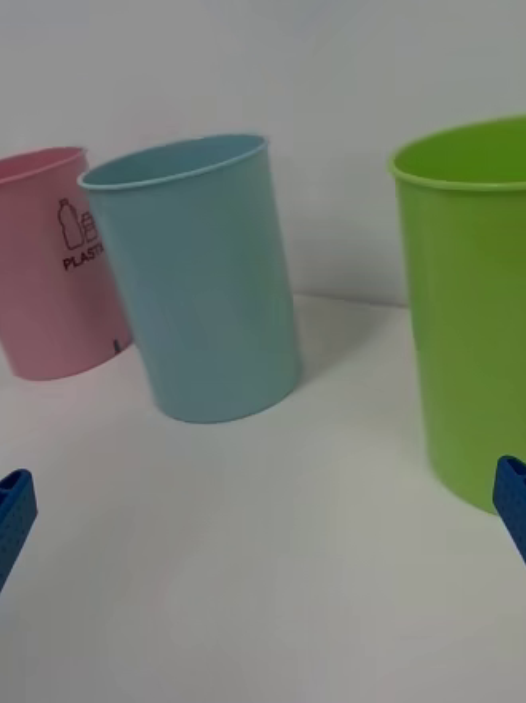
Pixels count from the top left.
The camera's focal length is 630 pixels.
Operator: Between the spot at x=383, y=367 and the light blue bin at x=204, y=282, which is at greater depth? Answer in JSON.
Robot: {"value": "spot at x=383, y=367"}
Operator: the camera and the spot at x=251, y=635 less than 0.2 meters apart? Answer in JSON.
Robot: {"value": false}
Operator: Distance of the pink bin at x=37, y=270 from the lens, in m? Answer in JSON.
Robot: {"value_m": 0.611}
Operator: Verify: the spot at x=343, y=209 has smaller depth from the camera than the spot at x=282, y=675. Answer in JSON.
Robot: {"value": false}
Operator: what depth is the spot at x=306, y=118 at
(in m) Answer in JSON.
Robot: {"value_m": 0.590}
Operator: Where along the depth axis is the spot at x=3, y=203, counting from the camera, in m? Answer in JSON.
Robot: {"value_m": 0.571}
